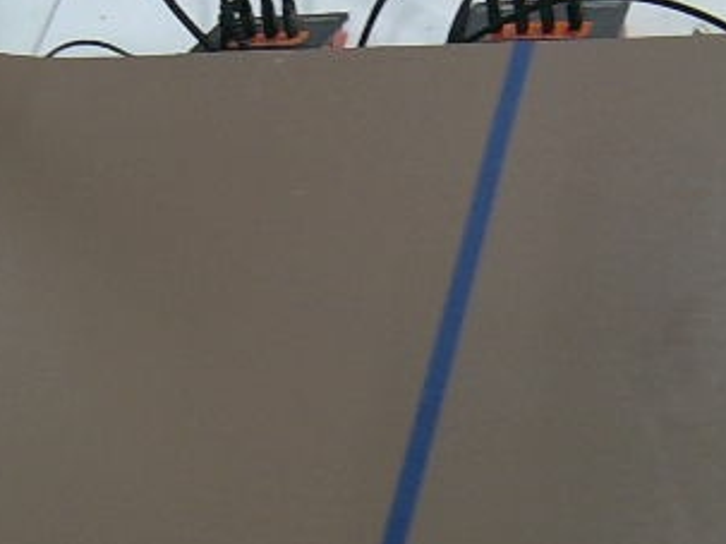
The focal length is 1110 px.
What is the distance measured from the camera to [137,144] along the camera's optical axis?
0.586 m

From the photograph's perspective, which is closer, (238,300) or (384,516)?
(384,516)

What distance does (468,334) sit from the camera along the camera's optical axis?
0.472m

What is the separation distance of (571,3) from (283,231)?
8.94 inches

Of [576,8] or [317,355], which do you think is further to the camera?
[576,8]

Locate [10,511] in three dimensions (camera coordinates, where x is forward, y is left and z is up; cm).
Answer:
(48.5, 16.0, -10.8)

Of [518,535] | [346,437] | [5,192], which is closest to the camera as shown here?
[518,535]

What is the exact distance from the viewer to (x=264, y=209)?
539mm

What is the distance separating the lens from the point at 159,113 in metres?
0.594

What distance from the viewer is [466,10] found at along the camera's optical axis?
2.119 ft

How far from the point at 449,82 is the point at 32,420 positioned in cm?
25.7

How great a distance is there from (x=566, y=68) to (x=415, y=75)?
0.073 metres

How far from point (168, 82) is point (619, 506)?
0.335m

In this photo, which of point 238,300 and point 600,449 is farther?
point 238,300

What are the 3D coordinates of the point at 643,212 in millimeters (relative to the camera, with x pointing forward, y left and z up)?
(481, -118, 25)

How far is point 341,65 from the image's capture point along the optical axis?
57.6cm

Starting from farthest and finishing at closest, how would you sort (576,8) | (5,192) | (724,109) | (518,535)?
(576,8)
(5,192)
(724,109)
(518,535)

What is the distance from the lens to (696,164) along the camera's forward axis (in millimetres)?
488

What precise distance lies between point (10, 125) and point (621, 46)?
1.083 ft

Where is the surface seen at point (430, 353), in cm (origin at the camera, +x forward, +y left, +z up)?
(47.2, -2.8, -3.5)

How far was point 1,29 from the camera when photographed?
2.786 feet

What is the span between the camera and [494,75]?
54.4 cm

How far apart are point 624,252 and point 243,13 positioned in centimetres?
32.8
